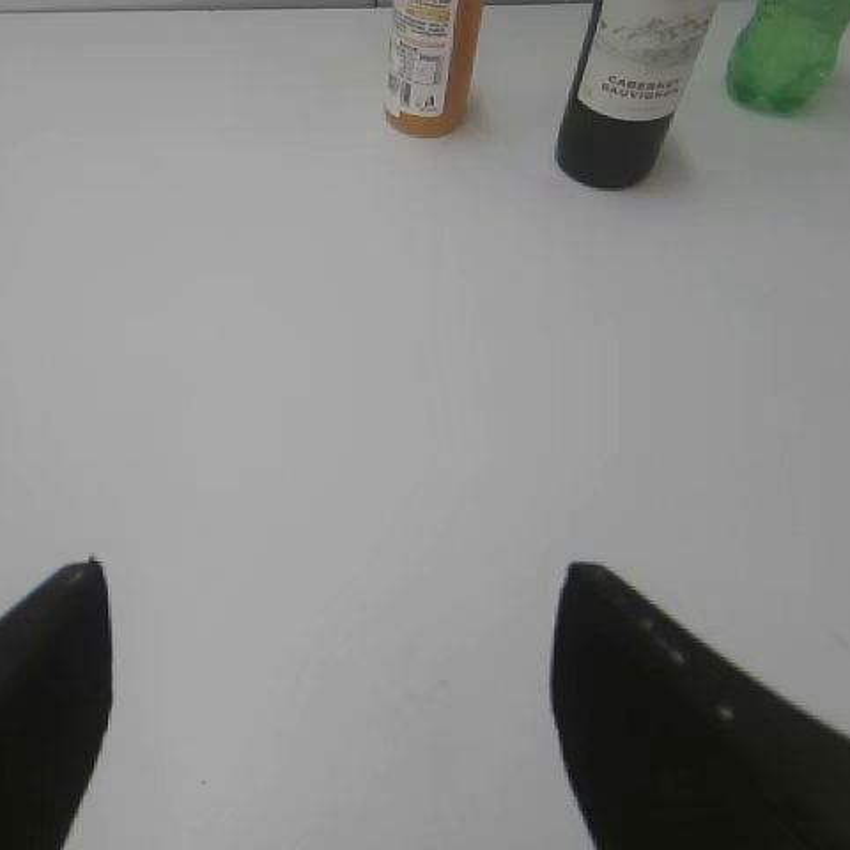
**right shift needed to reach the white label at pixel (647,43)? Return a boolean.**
True

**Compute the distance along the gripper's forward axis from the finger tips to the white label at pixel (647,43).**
Looks like 346 mm.

